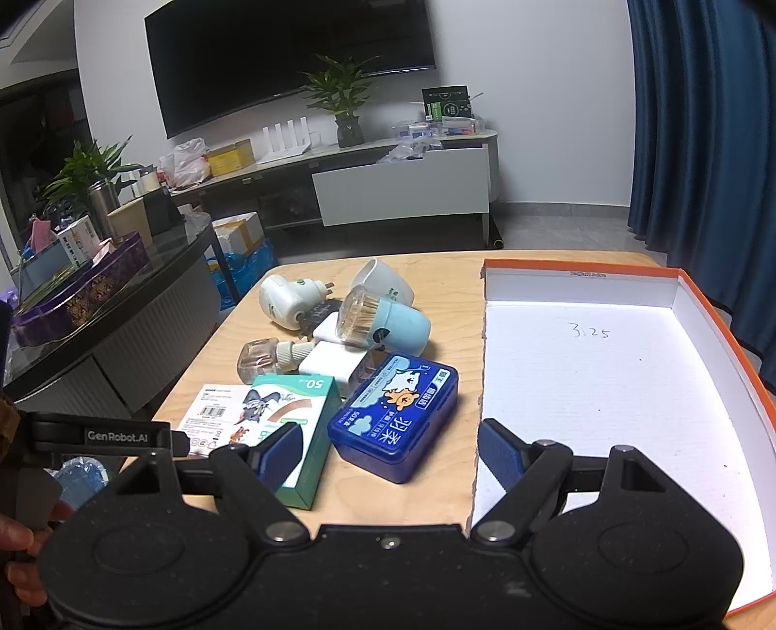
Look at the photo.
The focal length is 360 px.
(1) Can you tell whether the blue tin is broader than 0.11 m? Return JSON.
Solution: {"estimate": false}
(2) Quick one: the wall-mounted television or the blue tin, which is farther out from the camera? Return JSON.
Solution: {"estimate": "wall-mounted television"}
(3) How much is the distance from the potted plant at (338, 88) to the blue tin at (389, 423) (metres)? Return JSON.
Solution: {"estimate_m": 1.376}
